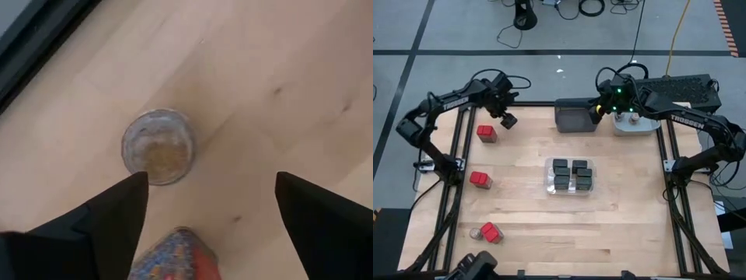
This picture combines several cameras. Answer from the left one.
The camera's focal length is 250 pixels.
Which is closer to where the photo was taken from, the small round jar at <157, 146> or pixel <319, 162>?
The nearer one is the small round jar at <157, 146>.
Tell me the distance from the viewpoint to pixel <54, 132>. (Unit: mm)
About 172mm from the camera.
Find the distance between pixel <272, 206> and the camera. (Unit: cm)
It's 18cm away.
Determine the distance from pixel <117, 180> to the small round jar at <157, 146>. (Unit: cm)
About 7cm, straight-line.
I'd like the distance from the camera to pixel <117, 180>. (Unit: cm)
That's 18cm.
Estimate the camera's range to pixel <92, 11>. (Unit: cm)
16cm.
